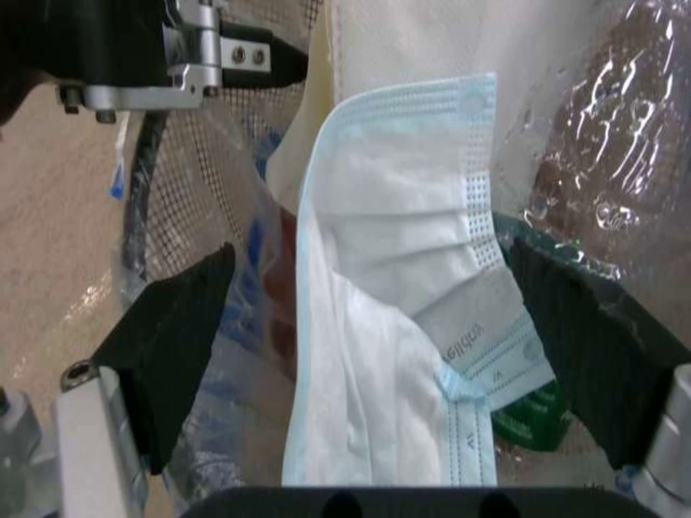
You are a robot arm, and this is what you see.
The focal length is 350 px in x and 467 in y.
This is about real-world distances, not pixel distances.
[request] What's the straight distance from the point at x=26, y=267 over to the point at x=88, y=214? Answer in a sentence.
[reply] They're about 5 inches apart.
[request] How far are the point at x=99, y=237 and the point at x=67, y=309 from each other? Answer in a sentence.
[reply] They're about 5 inches apart.
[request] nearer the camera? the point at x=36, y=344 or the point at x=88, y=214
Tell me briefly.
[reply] The point at x=36, y=344, it seems.
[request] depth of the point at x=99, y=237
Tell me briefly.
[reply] Somewhere near 28 inches.
